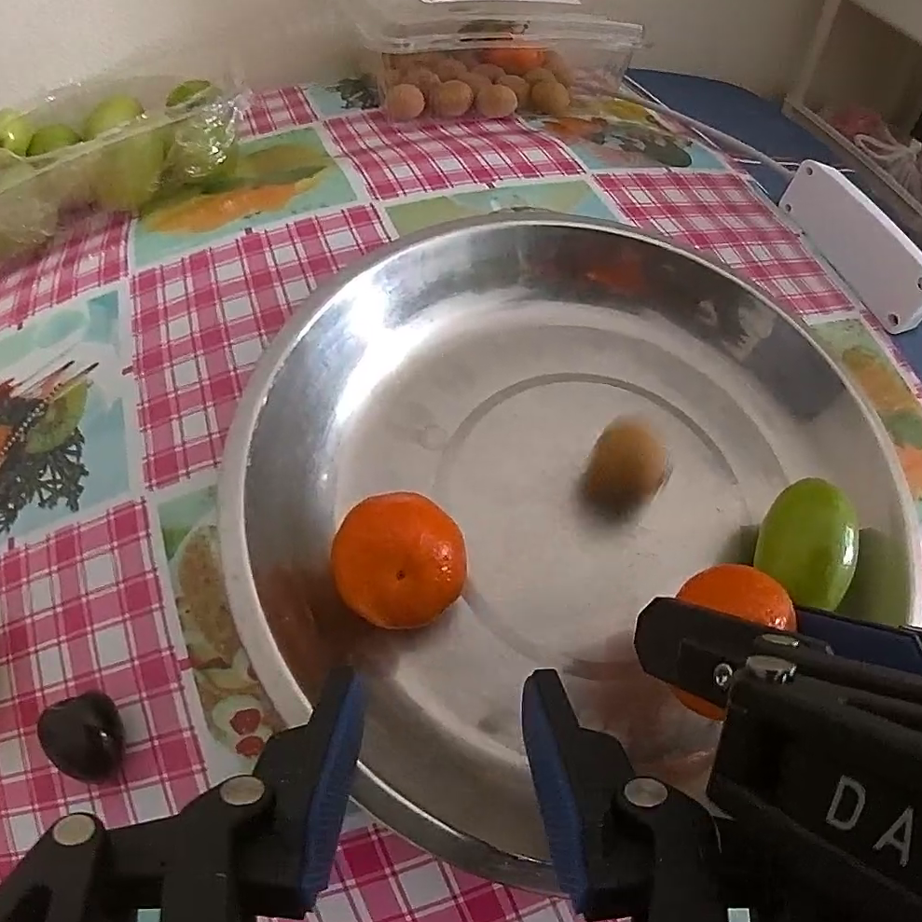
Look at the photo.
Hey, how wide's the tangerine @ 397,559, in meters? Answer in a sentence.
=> The width across the tangerine @ 397,559 works out to 0.037 m.
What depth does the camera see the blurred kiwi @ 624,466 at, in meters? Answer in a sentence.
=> Seen from the camera, the blurred kiwi @ 624,466 lies at a depth of 0.193 m.
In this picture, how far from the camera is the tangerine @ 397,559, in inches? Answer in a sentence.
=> The distance between the lens and the tangerine @ 397,559 is 5.9 in.
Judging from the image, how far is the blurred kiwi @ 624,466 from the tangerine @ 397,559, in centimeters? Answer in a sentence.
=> The distance of the blurred kiwi @ 624,466 from the tangerine @ 397,559 is about 9.3 cm.
